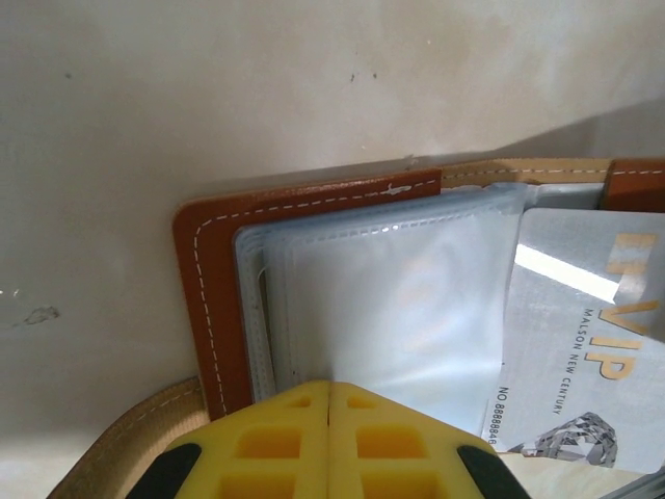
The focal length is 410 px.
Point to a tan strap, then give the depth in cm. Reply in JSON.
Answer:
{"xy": [114, 457], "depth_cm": 7.8}

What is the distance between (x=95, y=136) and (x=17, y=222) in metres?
0.019

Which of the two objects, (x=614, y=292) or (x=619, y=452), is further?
(x=619, y=452)

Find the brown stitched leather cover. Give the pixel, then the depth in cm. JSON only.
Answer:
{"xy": [208, 281], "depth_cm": 8.0}

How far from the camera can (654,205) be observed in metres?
0.101

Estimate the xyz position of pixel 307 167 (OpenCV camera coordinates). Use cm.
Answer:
(-0.4, -1.7, 8.2)

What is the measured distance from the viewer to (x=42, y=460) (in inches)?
3.41

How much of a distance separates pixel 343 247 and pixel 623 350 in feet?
0.277

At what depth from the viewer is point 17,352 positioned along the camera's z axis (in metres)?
0.075

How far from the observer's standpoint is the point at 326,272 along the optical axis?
8.3 cm

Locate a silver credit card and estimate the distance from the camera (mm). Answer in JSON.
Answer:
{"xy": [587, 343], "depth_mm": 108}

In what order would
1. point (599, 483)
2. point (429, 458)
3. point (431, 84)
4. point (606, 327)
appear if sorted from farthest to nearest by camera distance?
1. point (599, 483)
2. point (606, 327)
3. point (431, 84)
4. point (429, 458)

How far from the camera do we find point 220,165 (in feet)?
0.247

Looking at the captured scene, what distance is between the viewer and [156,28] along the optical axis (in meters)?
0.063

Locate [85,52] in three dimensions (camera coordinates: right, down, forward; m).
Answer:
(-0.036, -0.030, 0.061)

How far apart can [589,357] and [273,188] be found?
96mm

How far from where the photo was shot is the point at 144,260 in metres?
0.077

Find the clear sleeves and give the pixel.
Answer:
(395, 301)

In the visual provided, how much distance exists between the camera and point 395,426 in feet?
0.231

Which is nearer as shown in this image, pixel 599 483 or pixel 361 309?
pixel 361 309

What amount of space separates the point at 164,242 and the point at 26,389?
0.040m
